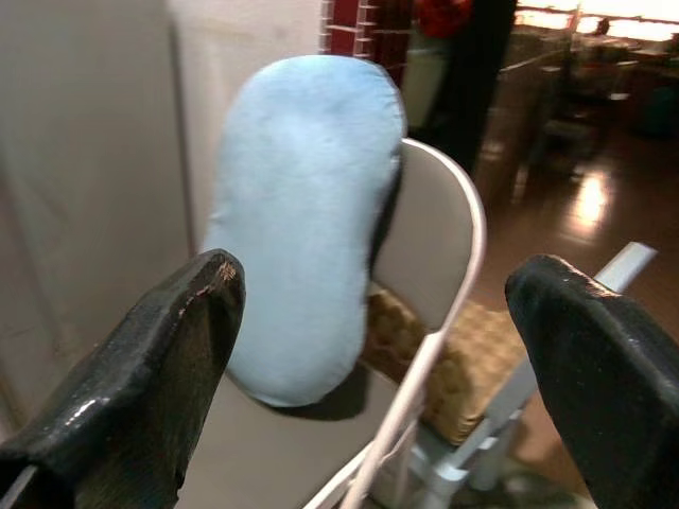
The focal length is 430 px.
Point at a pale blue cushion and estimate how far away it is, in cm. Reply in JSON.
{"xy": [308, 172], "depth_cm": 54.0}
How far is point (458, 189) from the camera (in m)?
0.527
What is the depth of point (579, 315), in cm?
7.5
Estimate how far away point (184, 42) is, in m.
0.797
